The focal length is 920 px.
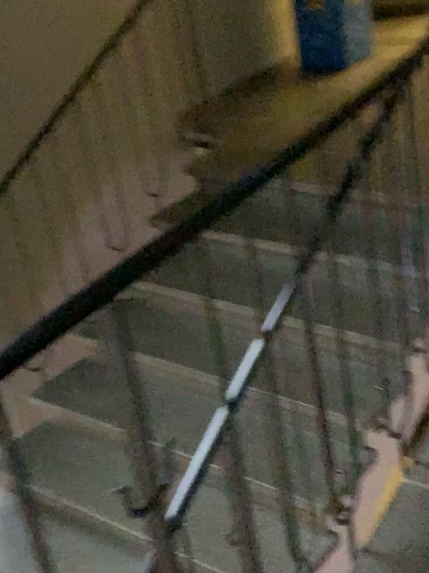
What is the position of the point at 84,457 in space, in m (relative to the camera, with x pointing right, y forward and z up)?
(-0.55, 3.91, -0.72)

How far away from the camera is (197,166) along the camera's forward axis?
4674mm

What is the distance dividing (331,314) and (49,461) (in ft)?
4.56

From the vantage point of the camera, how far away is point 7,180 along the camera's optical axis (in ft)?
14.2

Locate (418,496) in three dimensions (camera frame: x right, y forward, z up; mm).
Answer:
(463, 2106, -475)

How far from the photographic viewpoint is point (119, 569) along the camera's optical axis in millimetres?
3397

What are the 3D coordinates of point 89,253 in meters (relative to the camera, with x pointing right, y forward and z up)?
(-0.61, 4.43, 0.16)

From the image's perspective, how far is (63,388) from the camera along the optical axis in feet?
13.4

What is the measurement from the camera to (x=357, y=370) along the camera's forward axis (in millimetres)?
3437

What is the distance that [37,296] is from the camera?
4.30 m

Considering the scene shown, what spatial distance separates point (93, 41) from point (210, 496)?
2722 millimetres

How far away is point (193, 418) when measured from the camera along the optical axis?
11.4 ft

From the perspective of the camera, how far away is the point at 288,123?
4.83 m

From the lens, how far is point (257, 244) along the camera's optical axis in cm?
398
